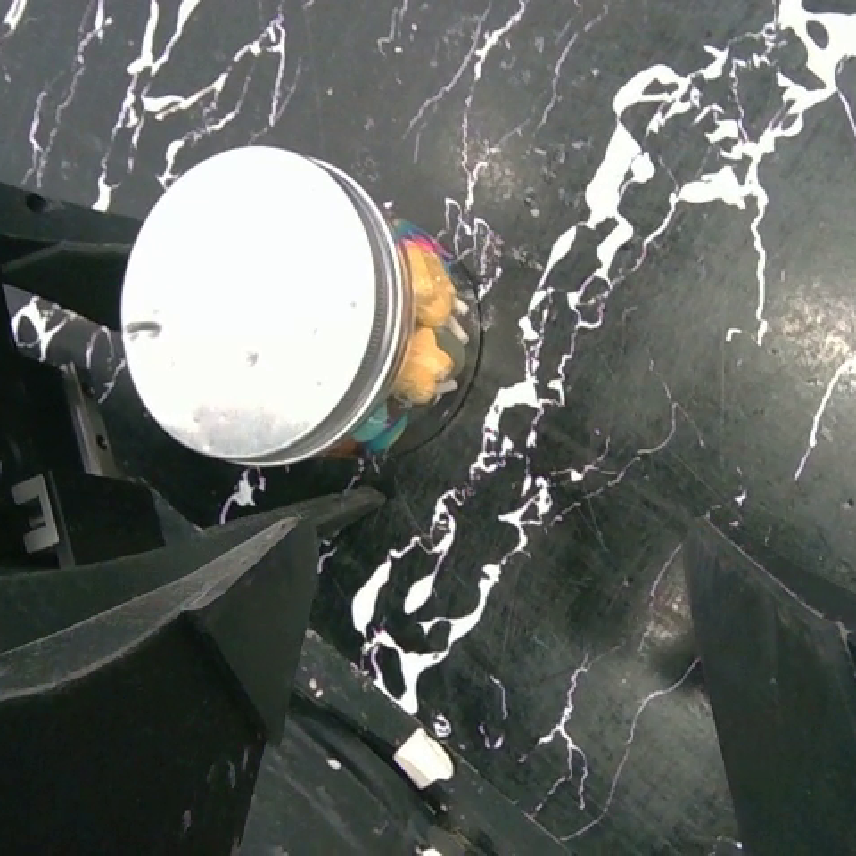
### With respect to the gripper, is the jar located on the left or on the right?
left

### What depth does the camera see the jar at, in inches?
about 7.6 inches

